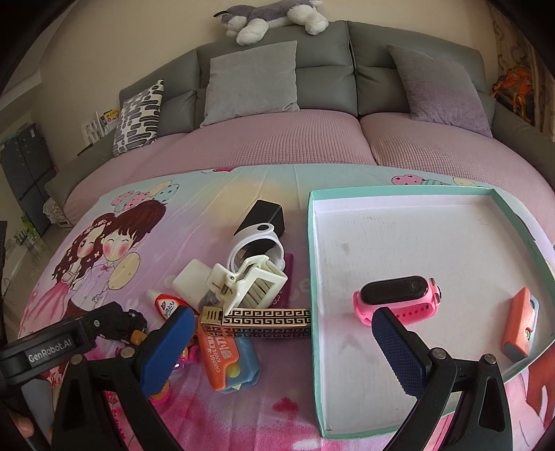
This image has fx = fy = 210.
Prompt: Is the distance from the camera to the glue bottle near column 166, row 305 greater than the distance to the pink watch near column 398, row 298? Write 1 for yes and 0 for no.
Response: 1

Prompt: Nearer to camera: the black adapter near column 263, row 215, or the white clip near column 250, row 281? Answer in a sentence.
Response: In the comparison between the black adapter near column 263, row 215 and the white clip near column 250, row 281, the closer to the camera is the white clip.

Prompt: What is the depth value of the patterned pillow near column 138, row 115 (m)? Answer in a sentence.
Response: The distance between the lens and the patterned pillow near column 138, row 115 is 0.770 m.

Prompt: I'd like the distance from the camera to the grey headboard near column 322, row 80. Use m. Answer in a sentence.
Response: The range from the camera to the grey headboard near column 322, row 80 is 0.677 m.

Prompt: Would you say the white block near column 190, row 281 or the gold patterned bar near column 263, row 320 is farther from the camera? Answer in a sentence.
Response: Between the white block near column 190, row 281 and the gold patterned bar near column 263, row 320, the object deeper in the scene is the white block.

